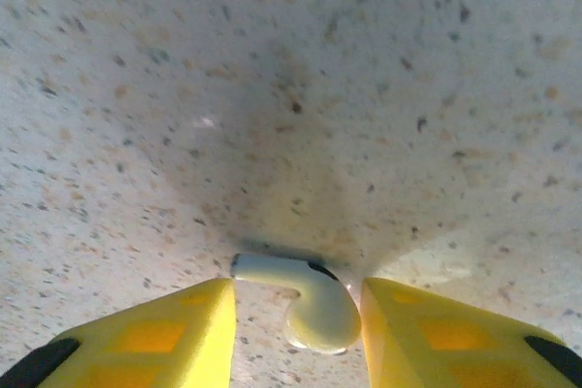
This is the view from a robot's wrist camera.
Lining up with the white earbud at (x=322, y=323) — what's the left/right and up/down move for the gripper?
To center the white earbud on the tool axis, the gripper moves 0.2 inches right and 0.1 inches down.
